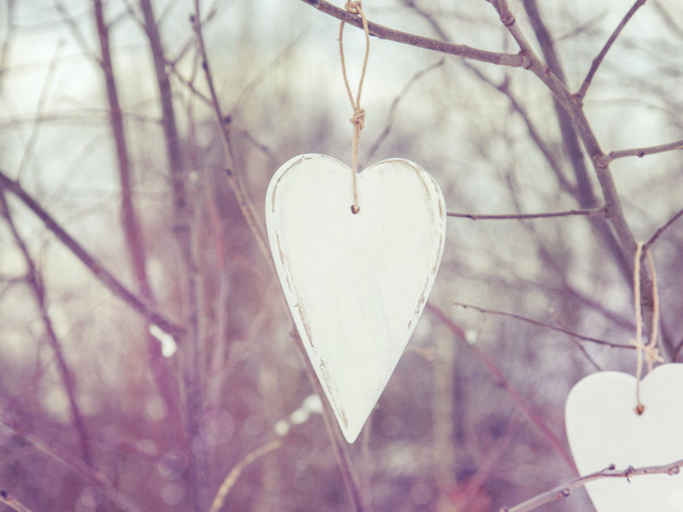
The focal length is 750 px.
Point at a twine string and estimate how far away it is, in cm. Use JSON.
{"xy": [349, 93], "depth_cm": 25.5}
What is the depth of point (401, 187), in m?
0.28
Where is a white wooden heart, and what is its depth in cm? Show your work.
Pixel: (354, 269)
Edge pixels: (344, 163), (356, 436)
Apparent size = sqrt((356 - 344)**2 + (436 - 163)**2) = 273 px
True size ~ 10.0 cm
Distance = focal length * true size / apparent size = 750 * 10.0 / 273 = 27.5 cm
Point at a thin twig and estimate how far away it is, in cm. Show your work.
Pixel: (542, 324)
Edge pixels: (454, 302), (632, 348)
Apparent size = sqrt((632 - 454)**2 + (348 - 302)**2) = 184 px
True size ~ 6.9 cm
Distance = focal length * true size / apparent size = 750 * 6.9 / 184 = 28.1 cm
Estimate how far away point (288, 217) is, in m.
0.28
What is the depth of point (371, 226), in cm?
27.7
